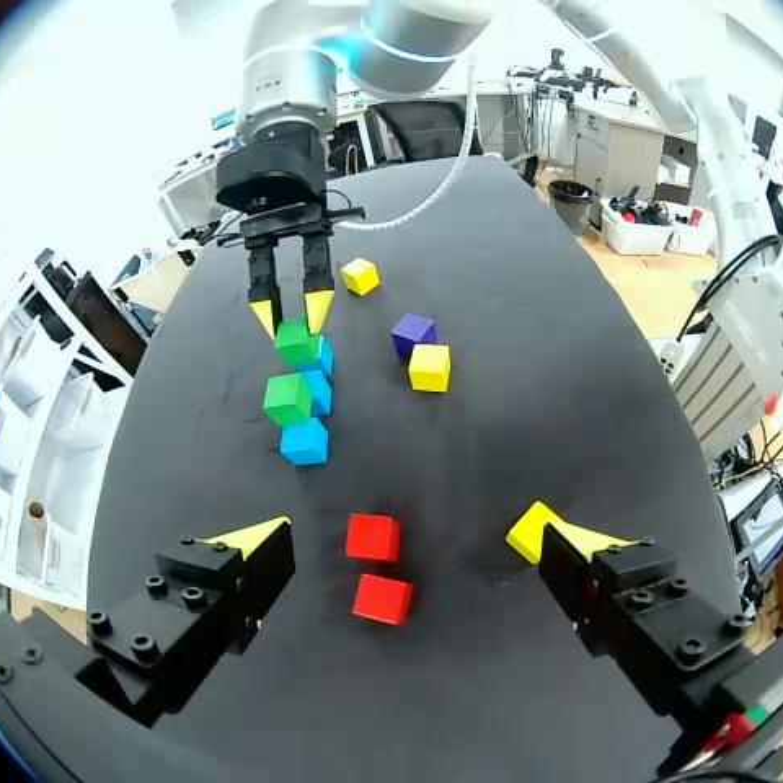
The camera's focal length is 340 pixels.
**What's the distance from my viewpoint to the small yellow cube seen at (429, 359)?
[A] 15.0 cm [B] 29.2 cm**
B

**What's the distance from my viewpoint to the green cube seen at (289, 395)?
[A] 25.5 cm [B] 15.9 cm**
A

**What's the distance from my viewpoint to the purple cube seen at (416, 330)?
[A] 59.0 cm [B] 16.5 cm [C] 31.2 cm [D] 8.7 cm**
C

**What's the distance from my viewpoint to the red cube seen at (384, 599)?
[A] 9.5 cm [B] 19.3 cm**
B

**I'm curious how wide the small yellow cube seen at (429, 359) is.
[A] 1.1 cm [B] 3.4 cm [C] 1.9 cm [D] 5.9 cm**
B

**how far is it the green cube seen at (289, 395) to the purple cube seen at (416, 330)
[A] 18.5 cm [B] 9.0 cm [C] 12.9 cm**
C

